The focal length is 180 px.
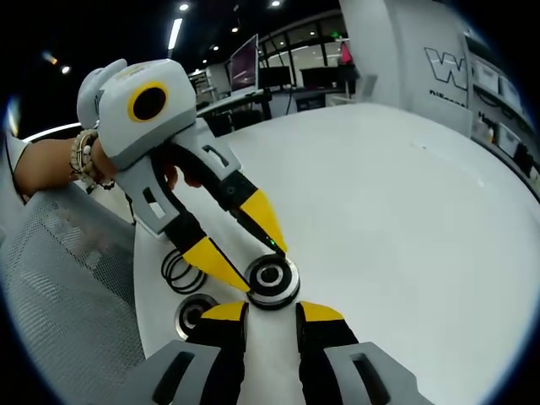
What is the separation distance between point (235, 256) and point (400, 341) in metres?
0.163

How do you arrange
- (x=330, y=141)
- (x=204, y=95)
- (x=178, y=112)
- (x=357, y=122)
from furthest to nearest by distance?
(x=204, y=95) → (x=357, y=122) → (x=330, y=141) → (x=178, y=112)

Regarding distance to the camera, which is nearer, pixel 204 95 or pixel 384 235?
pixel 384 235

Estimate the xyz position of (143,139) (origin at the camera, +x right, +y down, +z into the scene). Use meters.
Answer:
(-0.082, -0.047, 0.084)

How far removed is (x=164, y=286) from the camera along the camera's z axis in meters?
0.148

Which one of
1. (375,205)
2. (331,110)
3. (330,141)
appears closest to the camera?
(375,205)

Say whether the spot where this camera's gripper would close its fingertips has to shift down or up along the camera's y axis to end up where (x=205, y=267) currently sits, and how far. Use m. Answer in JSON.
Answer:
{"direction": "up", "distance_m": 0.028}

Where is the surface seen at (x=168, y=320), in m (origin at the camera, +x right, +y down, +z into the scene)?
(-0.094, 0.096, 0.120)

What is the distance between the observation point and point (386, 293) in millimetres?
111

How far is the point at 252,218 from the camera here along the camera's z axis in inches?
4.72

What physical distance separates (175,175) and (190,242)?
0.347ft

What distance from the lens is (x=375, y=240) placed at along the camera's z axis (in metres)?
0.151

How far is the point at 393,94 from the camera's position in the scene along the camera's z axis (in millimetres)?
1197

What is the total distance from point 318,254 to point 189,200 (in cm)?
20.9

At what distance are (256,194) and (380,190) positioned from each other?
0.566ft

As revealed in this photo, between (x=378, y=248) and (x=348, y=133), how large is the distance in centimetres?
32.8

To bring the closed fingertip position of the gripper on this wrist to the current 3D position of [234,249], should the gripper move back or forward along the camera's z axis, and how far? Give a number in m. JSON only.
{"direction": "forward", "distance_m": 0.047}

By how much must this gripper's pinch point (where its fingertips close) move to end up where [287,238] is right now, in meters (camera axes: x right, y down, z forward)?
(0.010, -0.038, 0.047)

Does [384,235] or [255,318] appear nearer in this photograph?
[255,318]

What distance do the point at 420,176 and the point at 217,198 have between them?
29.6 cm

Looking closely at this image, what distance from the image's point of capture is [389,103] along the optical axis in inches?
50.48

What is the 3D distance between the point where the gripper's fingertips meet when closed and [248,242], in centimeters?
6.7

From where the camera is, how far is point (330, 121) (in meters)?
0.467

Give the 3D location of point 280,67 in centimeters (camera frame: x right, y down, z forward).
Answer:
(11.9, -215.7, 195.5)

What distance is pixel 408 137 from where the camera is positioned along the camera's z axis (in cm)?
33.8

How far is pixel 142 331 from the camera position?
10.9 centimetres

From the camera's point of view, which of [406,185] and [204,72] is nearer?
[406,185]
